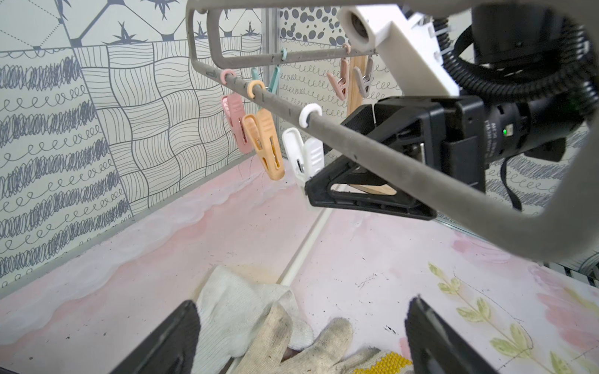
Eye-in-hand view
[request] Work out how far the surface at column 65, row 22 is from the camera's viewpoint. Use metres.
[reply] 0.312 m
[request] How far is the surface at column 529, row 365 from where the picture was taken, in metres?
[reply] 0.302 m
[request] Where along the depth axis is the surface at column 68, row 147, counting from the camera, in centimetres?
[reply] 36.1 cm
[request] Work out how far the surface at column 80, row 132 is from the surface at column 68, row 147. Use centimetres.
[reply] 2.6 cm
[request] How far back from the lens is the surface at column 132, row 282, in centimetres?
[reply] 35.9 cm
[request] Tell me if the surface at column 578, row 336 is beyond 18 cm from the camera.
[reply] yes
